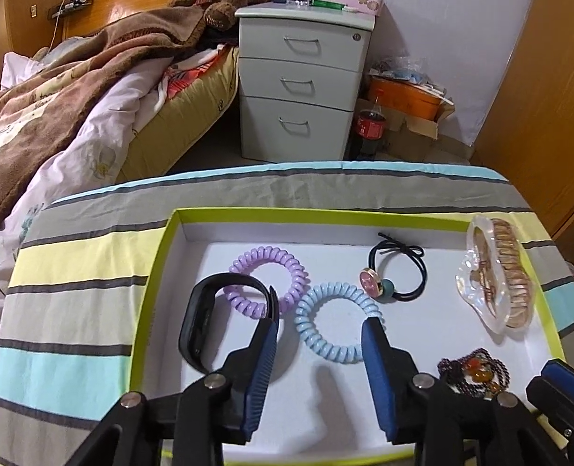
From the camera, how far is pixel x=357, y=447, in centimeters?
roughly 12.3 cm
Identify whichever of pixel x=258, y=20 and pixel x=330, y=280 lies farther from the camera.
pixel x=258, y=20
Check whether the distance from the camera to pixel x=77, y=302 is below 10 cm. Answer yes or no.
no
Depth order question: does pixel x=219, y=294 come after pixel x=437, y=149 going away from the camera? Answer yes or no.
no
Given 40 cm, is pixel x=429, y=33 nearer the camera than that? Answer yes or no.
no
